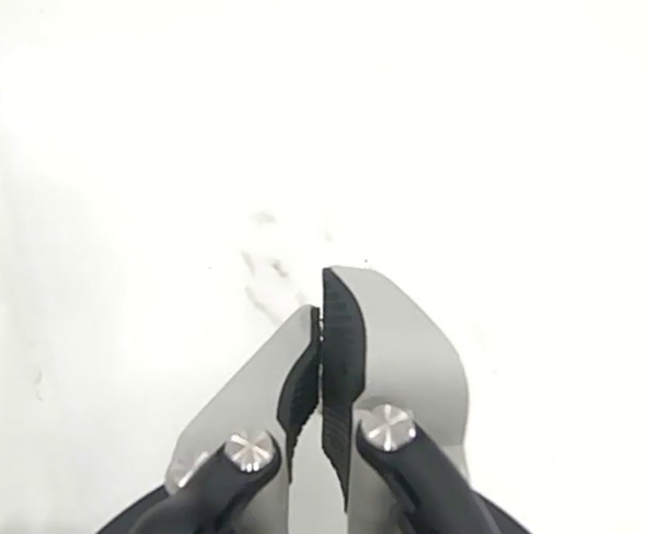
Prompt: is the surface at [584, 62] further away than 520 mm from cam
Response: no

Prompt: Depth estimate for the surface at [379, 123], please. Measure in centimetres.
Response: approximately 19.7 cm

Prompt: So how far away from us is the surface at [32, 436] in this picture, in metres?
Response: approximately 0.131 m

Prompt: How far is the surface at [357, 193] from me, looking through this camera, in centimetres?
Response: approximately 18.1 cm

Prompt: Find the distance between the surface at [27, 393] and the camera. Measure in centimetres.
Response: approximately 13.6 cm

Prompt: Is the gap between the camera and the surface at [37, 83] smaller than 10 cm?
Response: no

